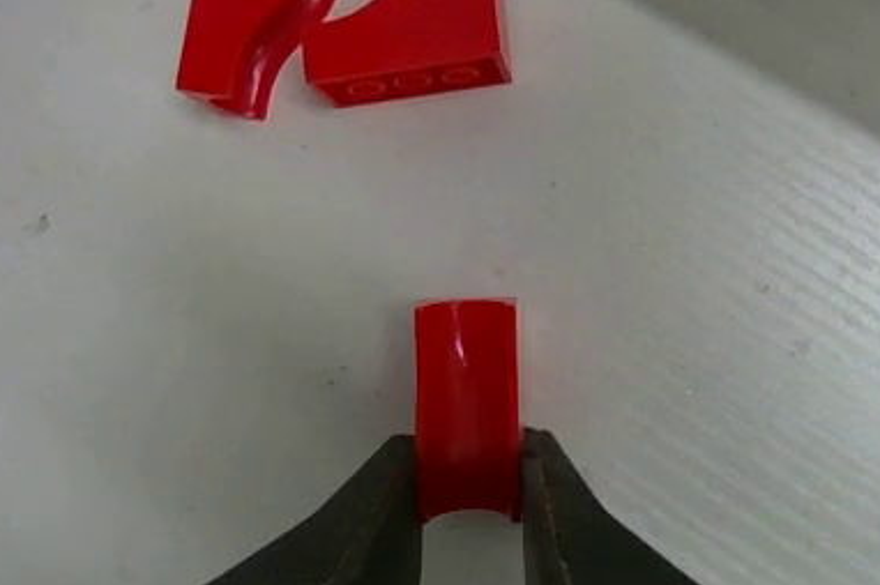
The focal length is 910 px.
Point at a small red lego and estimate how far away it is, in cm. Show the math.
Pixel: (468, 397)
Opposite edges: (468, 300), (468, 510)
Size in pixels = 510 − 300 = 210 px
Actual size ≈ 3.3 cm
Distance = focal length × actual size ÷ size in pixels = 910 × 3.3 ÷ 210 = 14.3 cm
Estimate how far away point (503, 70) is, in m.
0.15
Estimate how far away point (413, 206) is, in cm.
15.6
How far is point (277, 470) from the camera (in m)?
0.16
